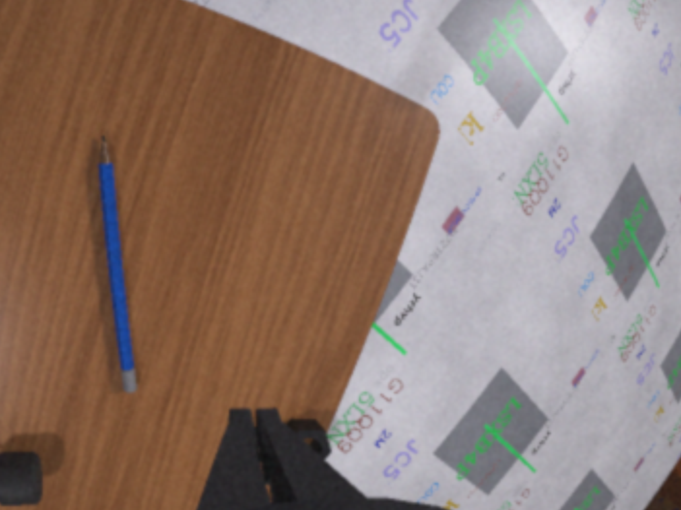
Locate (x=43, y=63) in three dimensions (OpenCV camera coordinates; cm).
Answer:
(-15.1, -10.3, 25.1)

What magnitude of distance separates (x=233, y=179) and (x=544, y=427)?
0.357 m

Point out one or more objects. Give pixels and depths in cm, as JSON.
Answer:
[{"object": "charger", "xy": [12, 479], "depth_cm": 25.4}, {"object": "pencil", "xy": [115, 268], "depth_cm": 28.3}]

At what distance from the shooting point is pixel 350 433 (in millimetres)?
380

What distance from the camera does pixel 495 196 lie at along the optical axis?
392 mm

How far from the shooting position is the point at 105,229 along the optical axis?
10.96 inches

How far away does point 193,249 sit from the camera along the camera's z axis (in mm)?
307

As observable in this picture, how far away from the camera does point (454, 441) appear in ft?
1.398

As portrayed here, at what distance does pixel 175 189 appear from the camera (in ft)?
0.971

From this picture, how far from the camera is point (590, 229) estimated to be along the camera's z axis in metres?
0.445

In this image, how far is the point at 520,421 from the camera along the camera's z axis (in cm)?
45.6

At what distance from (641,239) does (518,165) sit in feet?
0.598

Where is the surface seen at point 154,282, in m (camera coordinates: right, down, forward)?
(-0.104, 0.015, 0.301)
